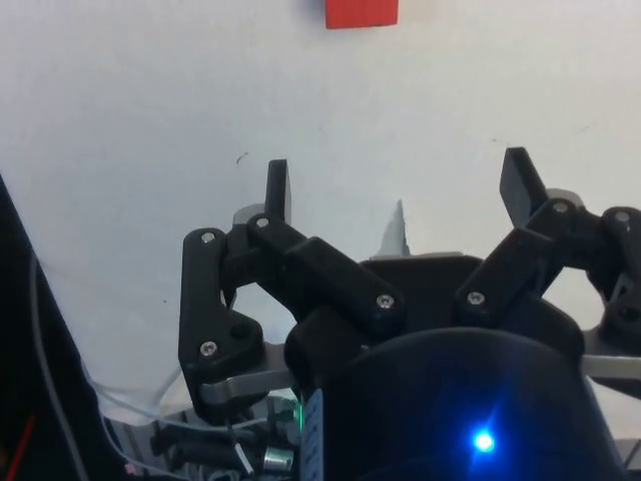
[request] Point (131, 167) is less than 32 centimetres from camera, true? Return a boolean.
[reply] false
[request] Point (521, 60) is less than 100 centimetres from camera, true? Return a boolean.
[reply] true
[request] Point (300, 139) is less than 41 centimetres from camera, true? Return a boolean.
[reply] false
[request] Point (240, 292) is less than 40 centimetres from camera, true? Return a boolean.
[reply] false
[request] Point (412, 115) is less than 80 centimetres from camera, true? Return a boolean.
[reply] true
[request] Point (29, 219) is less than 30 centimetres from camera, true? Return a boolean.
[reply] false
